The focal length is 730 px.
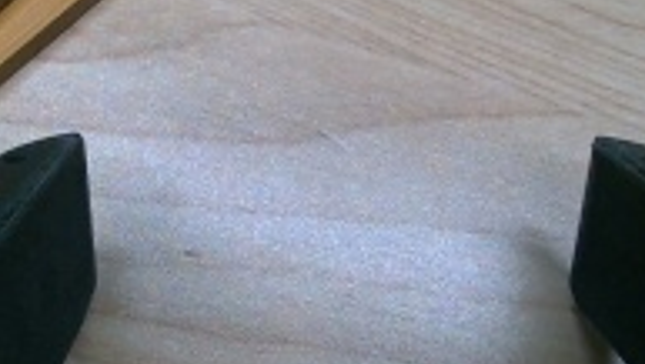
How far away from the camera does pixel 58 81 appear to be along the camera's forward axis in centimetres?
11.5

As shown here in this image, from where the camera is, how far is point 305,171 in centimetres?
11.1

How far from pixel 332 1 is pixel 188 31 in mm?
26

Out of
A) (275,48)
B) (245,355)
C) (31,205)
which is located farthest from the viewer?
(275,48)

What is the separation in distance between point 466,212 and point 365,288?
20mm

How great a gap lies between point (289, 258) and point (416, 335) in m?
0.02

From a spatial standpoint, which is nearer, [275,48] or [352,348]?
[352,348]

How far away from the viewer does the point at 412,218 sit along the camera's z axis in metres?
0.11

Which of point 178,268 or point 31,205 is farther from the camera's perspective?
point 178,268

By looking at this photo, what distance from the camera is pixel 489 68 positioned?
0.400 feet

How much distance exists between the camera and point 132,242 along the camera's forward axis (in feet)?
0.34

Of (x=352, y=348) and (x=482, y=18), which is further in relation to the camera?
(x=482, y=18)

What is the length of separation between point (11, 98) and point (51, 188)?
4.3cm

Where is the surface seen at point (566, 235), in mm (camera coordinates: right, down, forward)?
(36, 8, 110)

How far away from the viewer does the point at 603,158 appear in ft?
0.28

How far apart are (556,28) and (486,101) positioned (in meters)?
0.02

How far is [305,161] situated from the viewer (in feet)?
0.37

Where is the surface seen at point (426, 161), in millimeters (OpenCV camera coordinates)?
(16, -3, 113)

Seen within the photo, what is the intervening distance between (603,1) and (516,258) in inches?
2.09

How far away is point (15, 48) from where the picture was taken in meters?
0.11

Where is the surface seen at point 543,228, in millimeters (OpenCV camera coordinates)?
(32, 7, 110)

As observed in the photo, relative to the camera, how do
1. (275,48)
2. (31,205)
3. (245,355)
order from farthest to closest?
(275,48)
(245,355)
(31,205)

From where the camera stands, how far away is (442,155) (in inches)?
4.49
